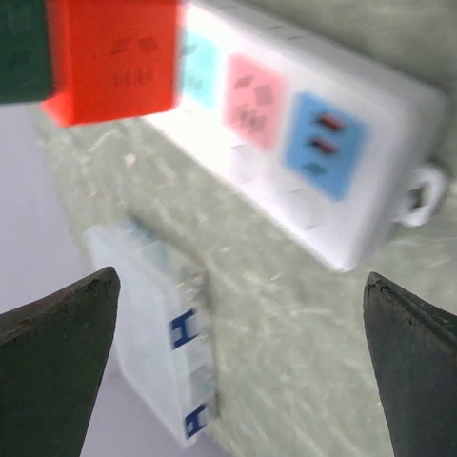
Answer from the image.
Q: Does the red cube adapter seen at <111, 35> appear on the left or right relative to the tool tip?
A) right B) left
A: B
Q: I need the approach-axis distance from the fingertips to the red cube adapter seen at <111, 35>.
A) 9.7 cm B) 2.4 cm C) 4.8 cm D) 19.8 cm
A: A
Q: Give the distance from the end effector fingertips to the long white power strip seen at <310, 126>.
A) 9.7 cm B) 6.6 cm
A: B
